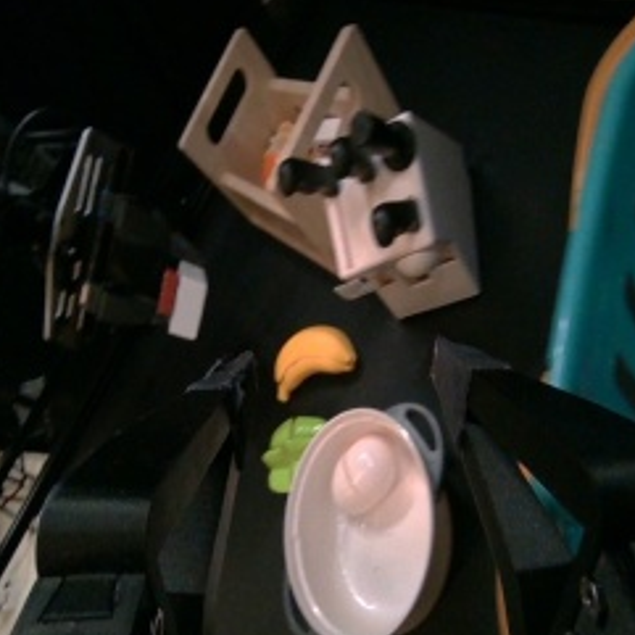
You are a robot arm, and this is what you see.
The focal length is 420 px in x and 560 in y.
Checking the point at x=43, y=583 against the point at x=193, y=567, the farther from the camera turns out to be the point at x=193, y=567.
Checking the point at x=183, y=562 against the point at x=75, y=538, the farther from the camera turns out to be the point at x=183, y=562.
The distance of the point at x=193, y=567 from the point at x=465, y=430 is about 80 millimetres.
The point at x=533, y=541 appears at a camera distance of 103 millimetres.
